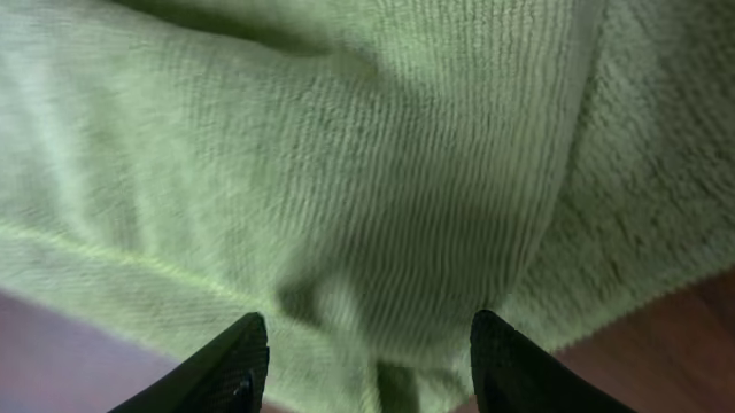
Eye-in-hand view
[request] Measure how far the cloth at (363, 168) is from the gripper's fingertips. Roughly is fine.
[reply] 4 cm
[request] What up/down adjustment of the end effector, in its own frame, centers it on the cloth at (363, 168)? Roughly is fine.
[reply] 4 cm up
